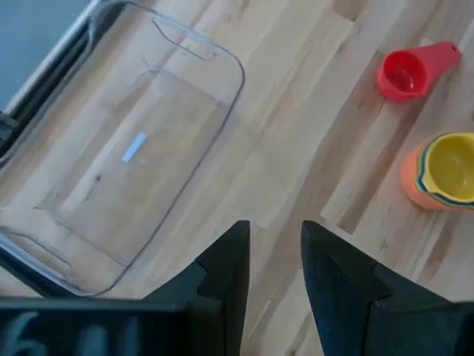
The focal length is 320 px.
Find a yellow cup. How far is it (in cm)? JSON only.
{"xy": [461, 162], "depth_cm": 34.3}
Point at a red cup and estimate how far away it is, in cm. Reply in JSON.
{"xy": [413, 67], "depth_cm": 39.6}
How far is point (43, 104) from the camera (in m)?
0.402
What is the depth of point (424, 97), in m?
0.407
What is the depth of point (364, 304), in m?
0.061
